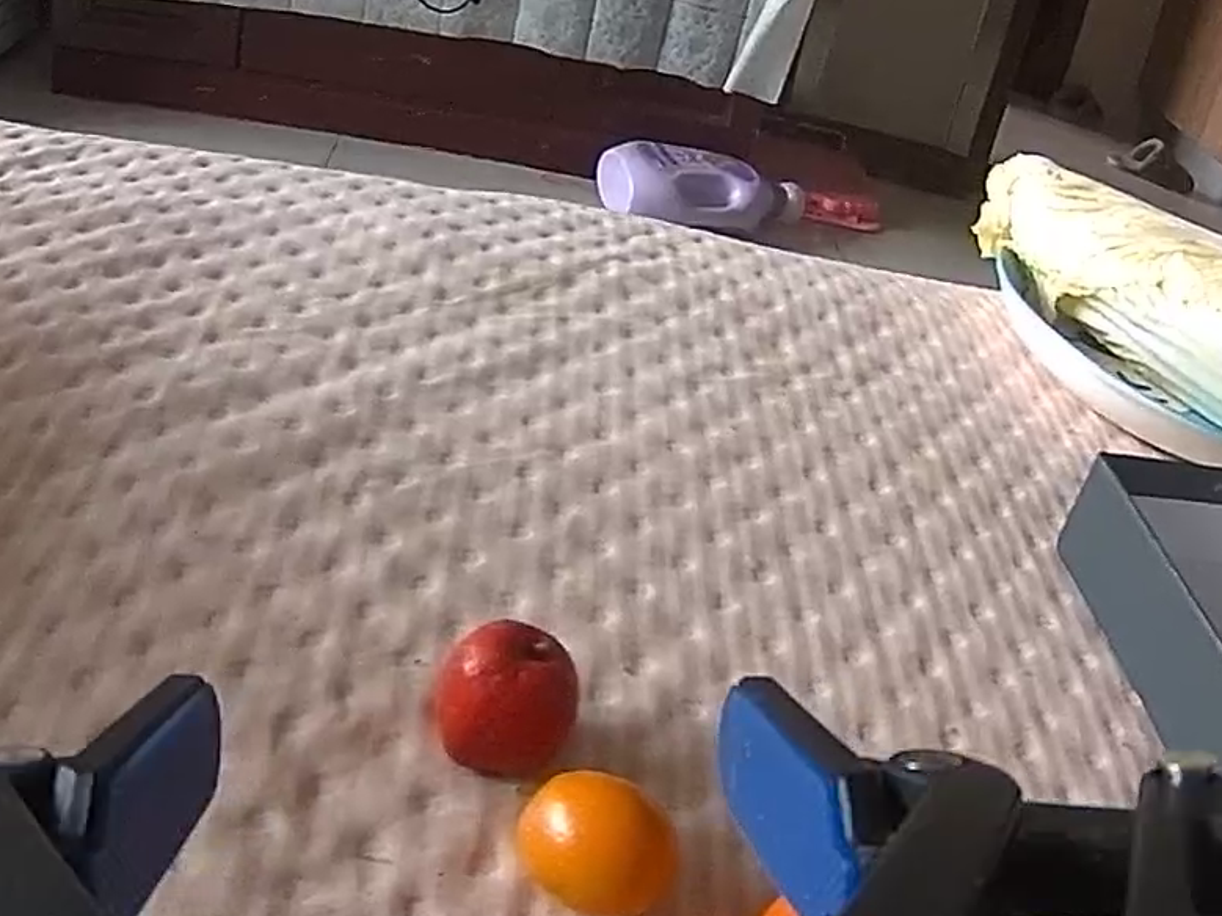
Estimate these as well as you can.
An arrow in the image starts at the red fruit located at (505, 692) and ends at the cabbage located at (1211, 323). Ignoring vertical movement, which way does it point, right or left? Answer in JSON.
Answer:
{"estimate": "right"}
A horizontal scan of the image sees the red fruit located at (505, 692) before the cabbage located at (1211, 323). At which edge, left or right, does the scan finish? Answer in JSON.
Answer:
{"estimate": "right"}
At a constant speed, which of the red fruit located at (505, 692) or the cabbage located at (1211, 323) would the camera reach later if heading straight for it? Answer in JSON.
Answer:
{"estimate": "the cabbage"}
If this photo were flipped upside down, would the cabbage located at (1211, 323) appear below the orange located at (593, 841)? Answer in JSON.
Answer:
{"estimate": "yes"}
